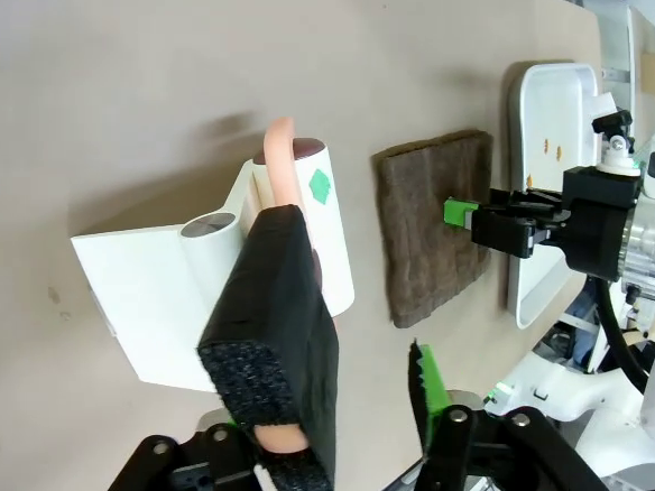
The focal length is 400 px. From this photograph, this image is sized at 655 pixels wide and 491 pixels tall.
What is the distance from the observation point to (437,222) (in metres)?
0.37

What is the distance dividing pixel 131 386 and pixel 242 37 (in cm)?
23.2

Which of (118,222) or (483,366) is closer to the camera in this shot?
(118,222)

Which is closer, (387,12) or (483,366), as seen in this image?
(387,12)

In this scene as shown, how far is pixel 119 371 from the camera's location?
0.23 meters

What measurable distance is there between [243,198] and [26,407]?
19.2 cm

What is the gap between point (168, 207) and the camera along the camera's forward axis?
22.4cm

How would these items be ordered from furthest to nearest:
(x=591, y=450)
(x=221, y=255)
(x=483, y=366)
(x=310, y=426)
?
(x=591, y=450) > (x=483, y=366) > (x=221, y=255) > (x=310, y=426)

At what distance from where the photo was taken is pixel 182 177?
0.22 m

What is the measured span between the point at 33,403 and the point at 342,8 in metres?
0.34

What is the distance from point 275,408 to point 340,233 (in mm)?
142

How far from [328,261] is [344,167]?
9.7 cm

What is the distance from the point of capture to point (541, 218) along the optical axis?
0.29 m

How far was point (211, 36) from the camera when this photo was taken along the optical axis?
0.21 meters

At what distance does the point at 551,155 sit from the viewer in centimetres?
52.5

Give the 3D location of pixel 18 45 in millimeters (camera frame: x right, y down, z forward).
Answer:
(-156, -105, 144)

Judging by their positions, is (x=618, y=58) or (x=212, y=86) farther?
(x=618, y=58)

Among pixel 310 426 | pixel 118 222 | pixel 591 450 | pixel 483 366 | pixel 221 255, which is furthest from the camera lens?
pixel 591 450

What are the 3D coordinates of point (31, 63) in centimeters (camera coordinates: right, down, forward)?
(-15.0, -9.6, 15.3)

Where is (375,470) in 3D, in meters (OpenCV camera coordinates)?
(0.060, 0.279, 0.448)

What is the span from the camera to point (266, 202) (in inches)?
7.78

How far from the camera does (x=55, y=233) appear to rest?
185 millimetres

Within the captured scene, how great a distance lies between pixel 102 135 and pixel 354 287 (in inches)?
8.93
